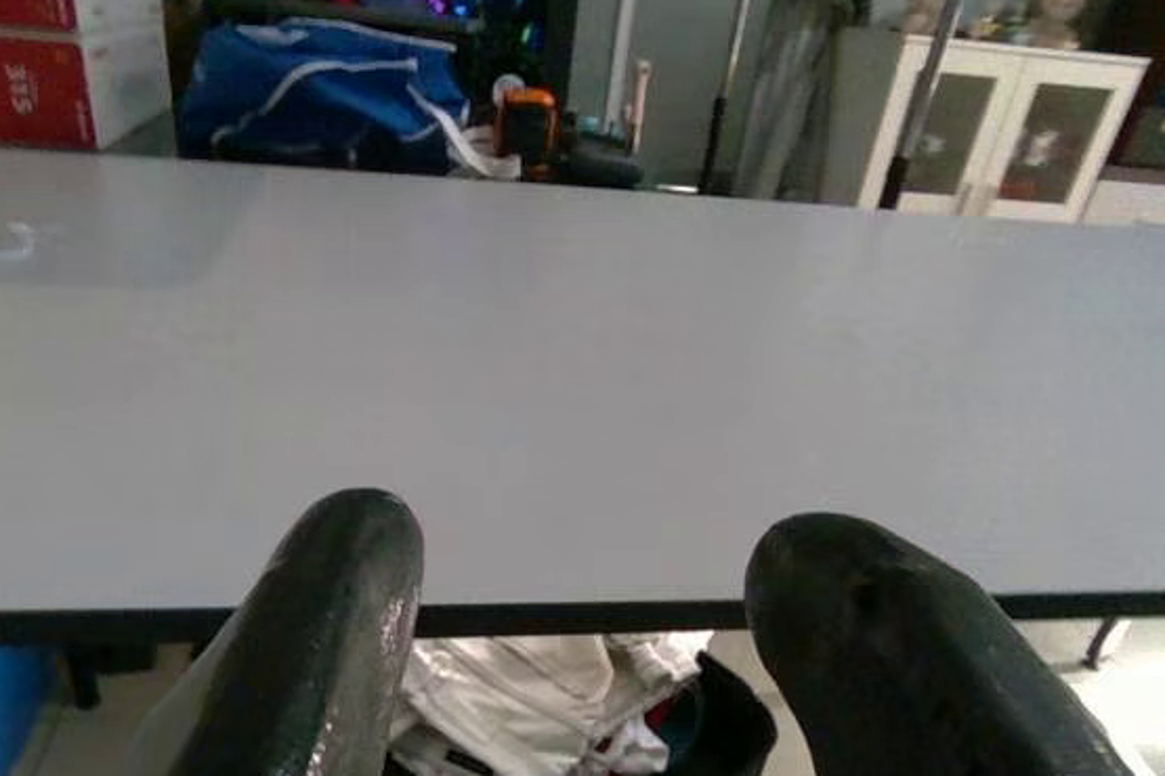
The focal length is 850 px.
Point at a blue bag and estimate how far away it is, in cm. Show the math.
Location: (297, 91)
Opposite edges: (192, 83), (467, 103)
Span in pixels = sqrt((467 - 192)^2 + (103 - 83)^2) = 276 px
Actual span: about 30.4 cm
Depth = focal length * actual span / span in pixels = 850 * 30.4 / 276 = 93.6 cm
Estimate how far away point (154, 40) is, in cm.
105.9
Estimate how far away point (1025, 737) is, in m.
0.061
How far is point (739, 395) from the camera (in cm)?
45.5
